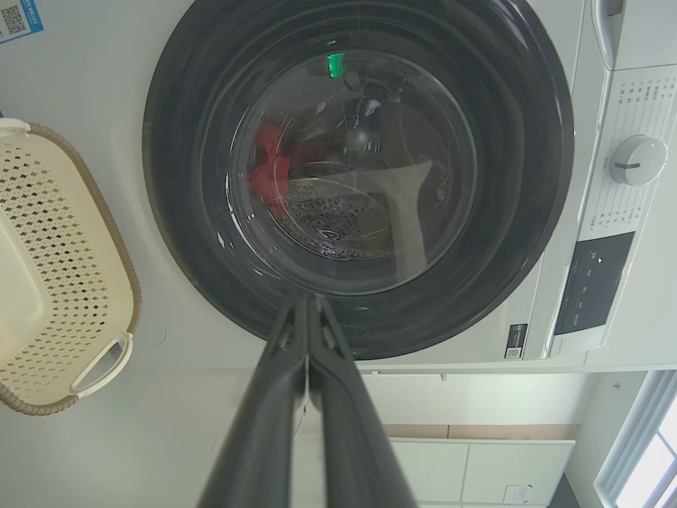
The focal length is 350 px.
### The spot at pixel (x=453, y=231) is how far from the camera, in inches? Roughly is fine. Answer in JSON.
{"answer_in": 17}

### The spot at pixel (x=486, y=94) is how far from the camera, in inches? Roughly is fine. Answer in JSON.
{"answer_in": 14}

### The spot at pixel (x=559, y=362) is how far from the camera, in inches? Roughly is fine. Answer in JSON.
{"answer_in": 21}

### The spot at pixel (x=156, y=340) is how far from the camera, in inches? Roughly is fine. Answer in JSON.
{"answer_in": 21}

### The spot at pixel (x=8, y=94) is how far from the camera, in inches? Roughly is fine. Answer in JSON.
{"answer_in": 14}

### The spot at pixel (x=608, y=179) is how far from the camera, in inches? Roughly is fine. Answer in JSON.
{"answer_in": 16}

